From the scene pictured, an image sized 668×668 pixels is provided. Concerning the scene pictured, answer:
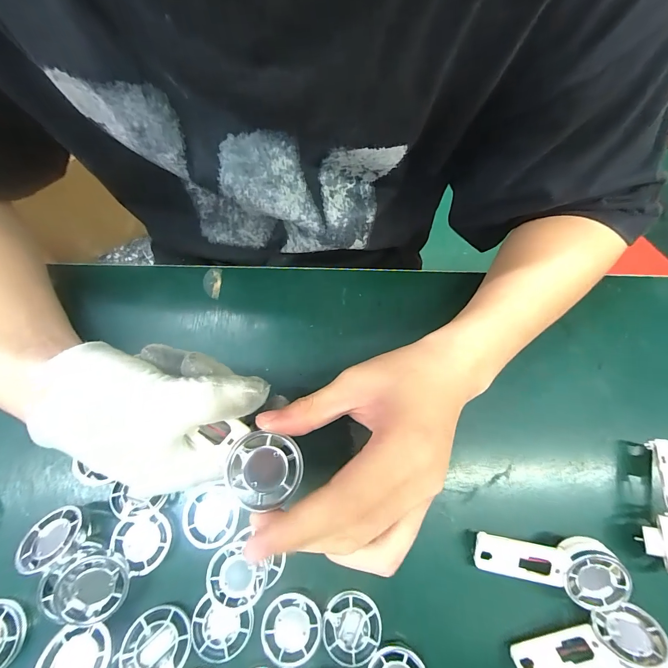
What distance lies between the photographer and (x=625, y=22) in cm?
16.9

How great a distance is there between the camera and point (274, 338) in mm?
301

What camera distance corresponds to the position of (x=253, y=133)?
24.9 centimetres

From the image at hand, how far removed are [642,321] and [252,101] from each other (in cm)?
38.4

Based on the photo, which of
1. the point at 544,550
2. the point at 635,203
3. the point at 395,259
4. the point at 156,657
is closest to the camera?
the point at 156,657

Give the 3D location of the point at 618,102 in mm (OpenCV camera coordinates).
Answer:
(169, -138, 203)

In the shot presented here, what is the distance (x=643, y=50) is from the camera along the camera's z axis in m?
0.181

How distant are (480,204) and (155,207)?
1.005 ft

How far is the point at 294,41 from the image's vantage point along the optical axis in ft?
0.601

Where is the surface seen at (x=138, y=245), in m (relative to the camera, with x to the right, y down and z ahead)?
(-0.663, -0.301, 1.156)

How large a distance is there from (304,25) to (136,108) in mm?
108

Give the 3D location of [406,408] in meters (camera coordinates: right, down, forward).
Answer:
(0.035, 0.036, 0.167)

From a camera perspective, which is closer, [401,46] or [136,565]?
[401,46]

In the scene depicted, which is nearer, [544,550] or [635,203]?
[544,550]

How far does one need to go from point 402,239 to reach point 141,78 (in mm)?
264

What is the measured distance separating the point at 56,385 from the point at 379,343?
22.2 cm

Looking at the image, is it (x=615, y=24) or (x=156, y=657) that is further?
(x=156, y=657)

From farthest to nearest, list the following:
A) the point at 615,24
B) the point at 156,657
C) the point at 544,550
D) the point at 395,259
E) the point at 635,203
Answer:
1. the point at 395,259
2. the point at 635,203
3. the point at 544,550
4. the point at 156,657
5. the point at 615,24

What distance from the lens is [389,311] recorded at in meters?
0.312

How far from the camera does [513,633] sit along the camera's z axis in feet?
0.767

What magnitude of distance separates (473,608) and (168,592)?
209 millimetres

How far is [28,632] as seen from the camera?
21.9cm

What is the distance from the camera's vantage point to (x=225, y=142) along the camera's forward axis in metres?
0.242
